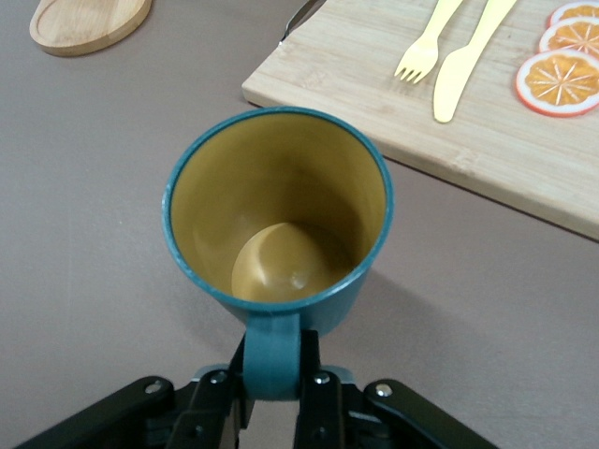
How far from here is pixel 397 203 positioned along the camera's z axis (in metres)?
0.25

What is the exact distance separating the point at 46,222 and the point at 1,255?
3.8 cm

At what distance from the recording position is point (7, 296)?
254 millimetres

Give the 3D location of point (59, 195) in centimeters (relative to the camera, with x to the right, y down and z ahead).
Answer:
(-19.8, -2.7, 29.2)

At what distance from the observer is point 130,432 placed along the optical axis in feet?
0.32

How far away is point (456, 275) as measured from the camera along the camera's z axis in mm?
219

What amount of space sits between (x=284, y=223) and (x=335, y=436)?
5.45 inches

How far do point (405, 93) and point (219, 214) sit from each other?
0.602 feet

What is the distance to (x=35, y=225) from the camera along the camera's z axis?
0.921 feet

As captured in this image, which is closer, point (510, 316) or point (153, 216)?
point (510, 316)

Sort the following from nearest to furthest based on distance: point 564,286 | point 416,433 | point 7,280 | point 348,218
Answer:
point 416,433, point 348,218, point 564,286, point 7,280

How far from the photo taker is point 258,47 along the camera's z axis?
1.145 ft

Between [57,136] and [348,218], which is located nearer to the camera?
[348,218]

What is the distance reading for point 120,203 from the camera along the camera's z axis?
280mm

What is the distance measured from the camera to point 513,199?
9.05 inches

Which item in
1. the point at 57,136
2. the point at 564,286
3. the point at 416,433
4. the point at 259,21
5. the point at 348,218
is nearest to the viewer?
the point at 416,433

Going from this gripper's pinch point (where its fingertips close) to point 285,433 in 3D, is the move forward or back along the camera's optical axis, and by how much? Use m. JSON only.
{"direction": "forward", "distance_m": 0.027}

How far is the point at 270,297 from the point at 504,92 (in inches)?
8.74

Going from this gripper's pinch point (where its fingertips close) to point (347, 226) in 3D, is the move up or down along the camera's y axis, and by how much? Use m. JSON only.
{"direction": "up", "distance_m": 0.063}

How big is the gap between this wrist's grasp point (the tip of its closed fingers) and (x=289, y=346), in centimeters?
5.2

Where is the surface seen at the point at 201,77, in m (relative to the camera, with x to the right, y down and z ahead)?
(-0.095, -0.143, 0.340)

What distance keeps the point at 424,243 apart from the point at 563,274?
0.08 m

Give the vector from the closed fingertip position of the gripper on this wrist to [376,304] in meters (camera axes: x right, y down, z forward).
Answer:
(0.055, -0.017, 0.053)

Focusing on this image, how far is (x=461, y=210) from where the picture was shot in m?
0.24

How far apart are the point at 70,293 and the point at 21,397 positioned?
66mm

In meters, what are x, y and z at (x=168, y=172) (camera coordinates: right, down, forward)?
(-0.107, -0.045, 0.288)

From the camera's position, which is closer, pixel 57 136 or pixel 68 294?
pixel 68 294
